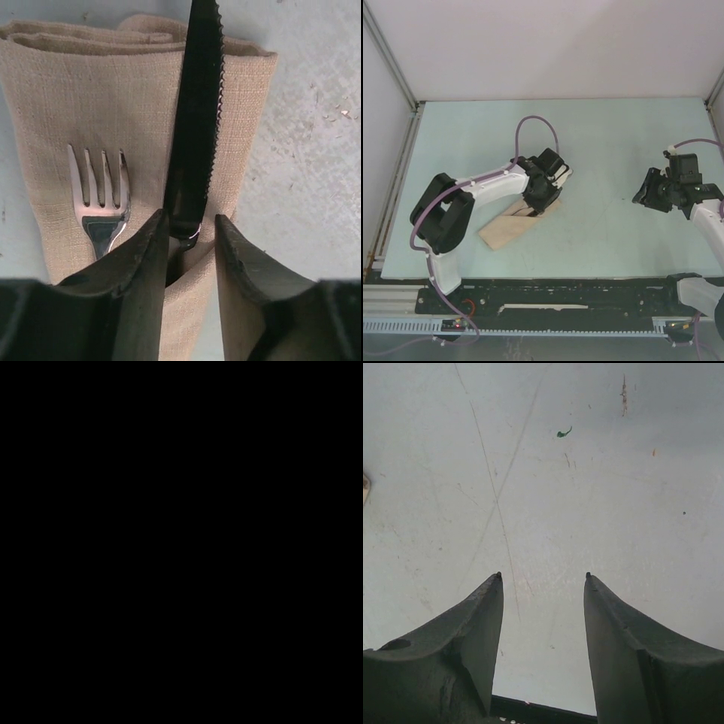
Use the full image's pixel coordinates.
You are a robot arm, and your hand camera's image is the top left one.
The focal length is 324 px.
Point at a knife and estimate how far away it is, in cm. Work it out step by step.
Location: (197, 114)
Endpoints: (175, 123), (217, 129)
Apparent span = √((217 - 175)² + (129 - 123)²) = 42 px
True span ≈ 1.7 cm
Distance from the camera = focal length · true span / apparent span = 324 · 1.7 / 42 = 13.1 cm
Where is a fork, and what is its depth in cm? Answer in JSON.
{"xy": [101, 213], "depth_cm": 15.3}
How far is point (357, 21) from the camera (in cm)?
12.2
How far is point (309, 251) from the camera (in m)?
0.189
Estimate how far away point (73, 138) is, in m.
0.125
